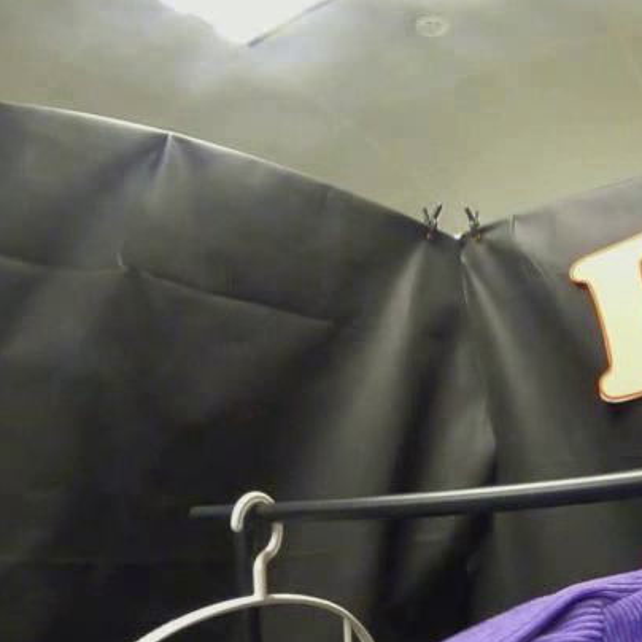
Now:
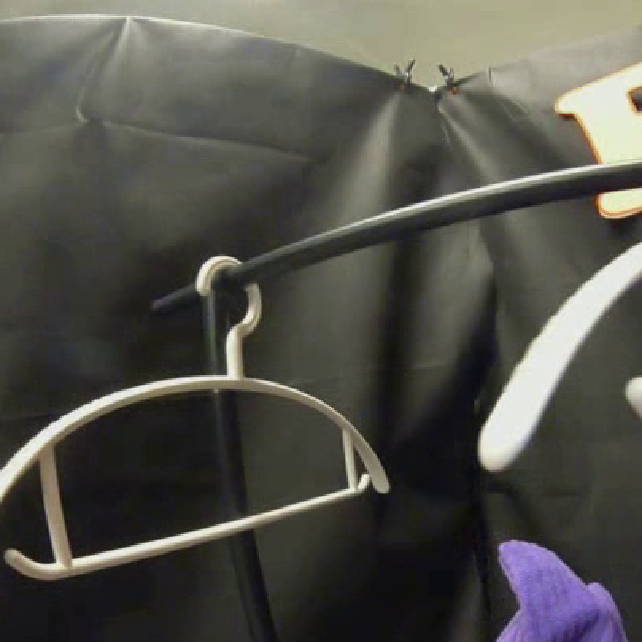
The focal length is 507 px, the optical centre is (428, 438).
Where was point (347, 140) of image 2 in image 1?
[370, 300]
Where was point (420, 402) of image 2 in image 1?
[418, 568]
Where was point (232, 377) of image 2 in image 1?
[258, 597]
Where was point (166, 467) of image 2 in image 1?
hidden
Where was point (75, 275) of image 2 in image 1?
[113, 439]
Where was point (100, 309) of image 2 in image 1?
[136, 474]
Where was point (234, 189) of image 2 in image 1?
[262, 358]
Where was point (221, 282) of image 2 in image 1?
[250, 516]
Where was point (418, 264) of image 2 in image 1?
[427, 437]
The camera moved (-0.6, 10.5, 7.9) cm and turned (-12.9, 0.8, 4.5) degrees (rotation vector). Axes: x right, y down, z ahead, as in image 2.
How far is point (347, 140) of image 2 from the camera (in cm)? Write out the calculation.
In image 1: (370, 300)
Lens distortion: too large to triangulate
Depth by eye ≈ 68.1 cm
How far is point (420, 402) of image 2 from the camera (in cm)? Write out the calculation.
In image 1: (418, 568)
Lens distortion: too large to triangulate
Depth by eye ≈ 68.3 cm
